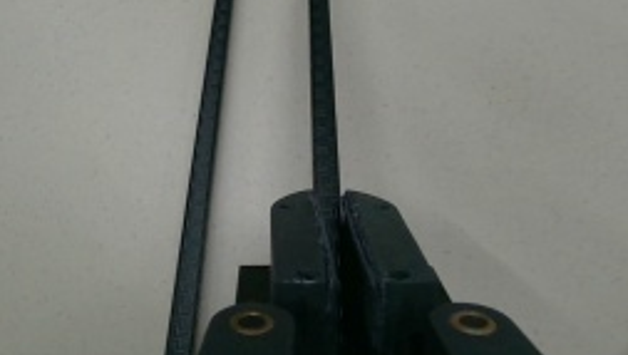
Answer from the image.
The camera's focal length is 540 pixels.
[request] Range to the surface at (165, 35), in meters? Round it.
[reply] around 0.15 m
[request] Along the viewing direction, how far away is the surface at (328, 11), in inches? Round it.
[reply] around 6 in
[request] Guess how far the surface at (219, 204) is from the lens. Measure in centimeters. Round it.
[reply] around 13 cm
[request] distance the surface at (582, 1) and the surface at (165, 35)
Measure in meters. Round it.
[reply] around 0.12 m
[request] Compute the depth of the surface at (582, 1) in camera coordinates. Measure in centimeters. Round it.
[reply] around 16 cm
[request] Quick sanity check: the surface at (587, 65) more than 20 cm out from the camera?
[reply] no
